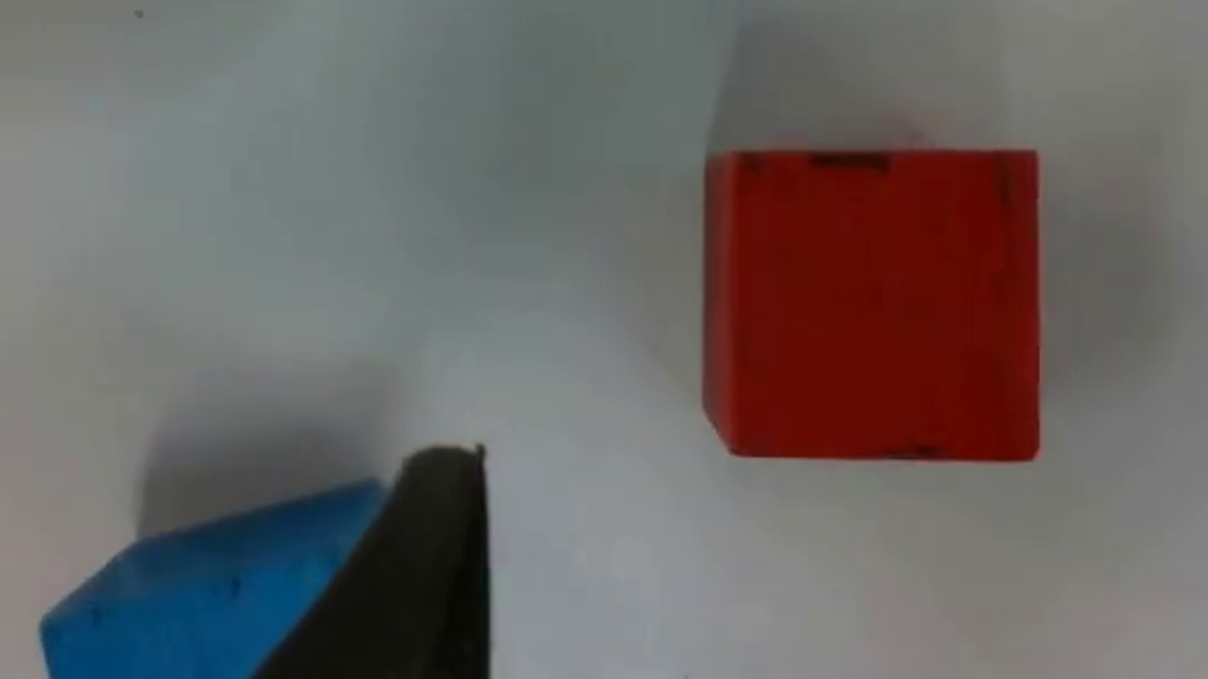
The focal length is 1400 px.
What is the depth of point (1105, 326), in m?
0.271
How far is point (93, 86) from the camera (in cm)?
27.7
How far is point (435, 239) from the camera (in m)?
0.275
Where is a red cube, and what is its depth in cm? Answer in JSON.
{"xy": [876, 306], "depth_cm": 22.4}
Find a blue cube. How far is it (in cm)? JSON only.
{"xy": [213, 613], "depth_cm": 22.5}
